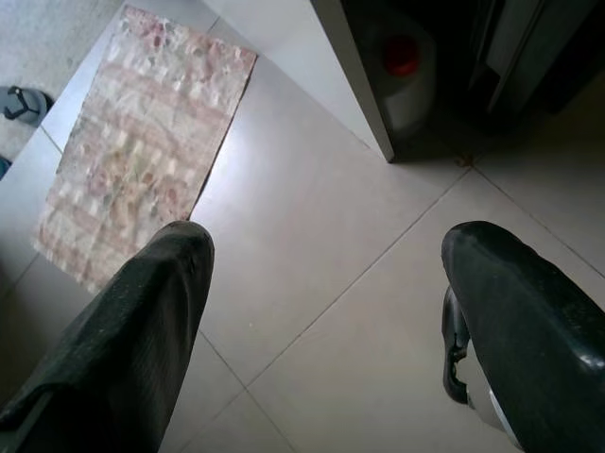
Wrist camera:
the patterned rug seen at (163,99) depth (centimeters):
83.8
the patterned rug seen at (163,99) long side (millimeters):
625
